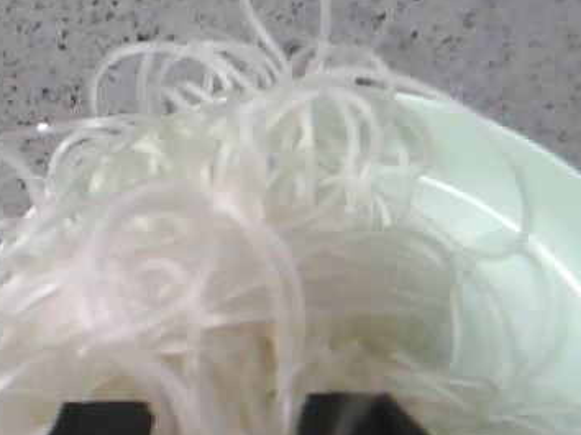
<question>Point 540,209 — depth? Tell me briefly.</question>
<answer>Close to 8.3 in.</answer>
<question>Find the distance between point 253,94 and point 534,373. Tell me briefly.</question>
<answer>Around 3.8 in.</answer>
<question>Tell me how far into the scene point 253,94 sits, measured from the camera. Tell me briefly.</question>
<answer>Its depth is about 6.9 in.</answer>
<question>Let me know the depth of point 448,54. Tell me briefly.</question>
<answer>Roughly 9.4 in from the viewpoint.</answer>
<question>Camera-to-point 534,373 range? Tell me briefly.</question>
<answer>8.0 in or so.</answer>
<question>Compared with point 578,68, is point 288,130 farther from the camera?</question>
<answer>no</answer>
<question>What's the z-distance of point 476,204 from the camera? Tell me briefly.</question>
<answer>The camera is 8.5 in from point 476,204.</answer>
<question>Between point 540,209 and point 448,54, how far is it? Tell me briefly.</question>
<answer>Somewhere around 2.2 in.</answer>
